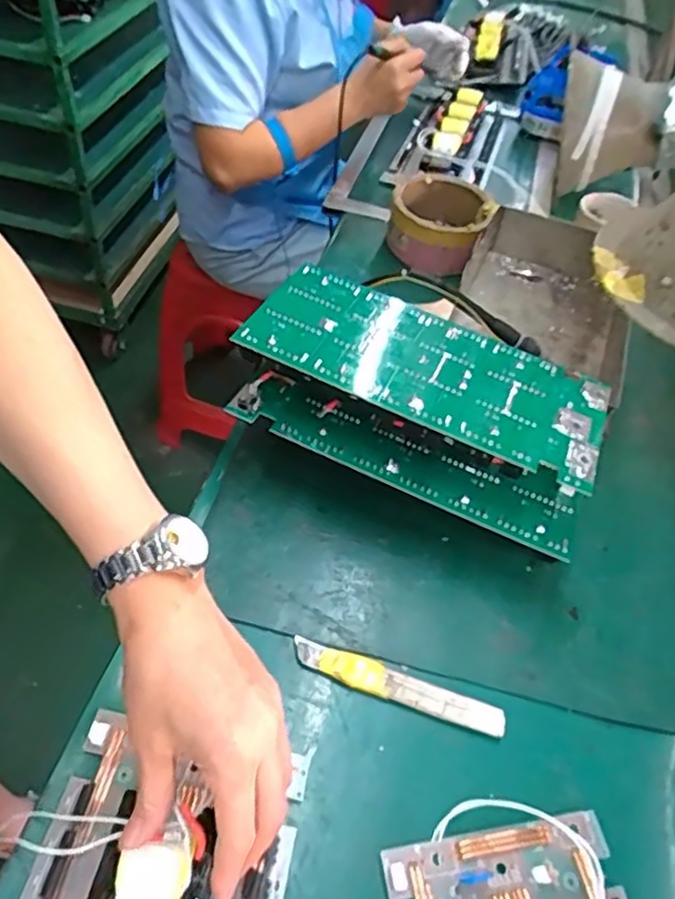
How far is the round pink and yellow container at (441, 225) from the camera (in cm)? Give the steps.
Edge pixels: (458, 178), (406, 268)
Physical span ≈ 12.7 cm
Apparent span = √((458 − 406)² + (268 − 178)²) = 104 px
Focal length ≈ 670 px
Distance from the camera = focal length × physical span ÷ apparent span = 670 × 12.7 ÷ 104 = 81.8 cm
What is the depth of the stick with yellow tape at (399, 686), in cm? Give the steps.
Edge pixels: (295, 649), (505, 725)
Physical span ≈ 15.5 cm
Apparent span = √((505 − 295)² + (725 − 649)²) = 223 px
Distance from the camera = focal length × physical span ÷ apparent span = 670 × 15.5 ÷ 223 = 46.6 cm
